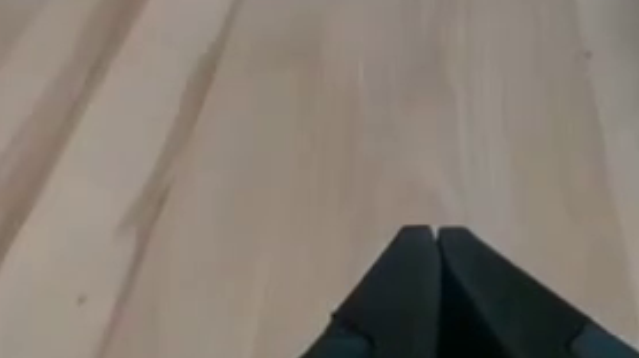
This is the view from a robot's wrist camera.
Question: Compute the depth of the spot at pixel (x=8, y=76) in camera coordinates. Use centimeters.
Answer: 33.7

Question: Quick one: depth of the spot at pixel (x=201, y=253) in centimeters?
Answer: 28.3

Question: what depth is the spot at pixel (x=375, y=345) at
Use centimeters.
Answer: 7.0

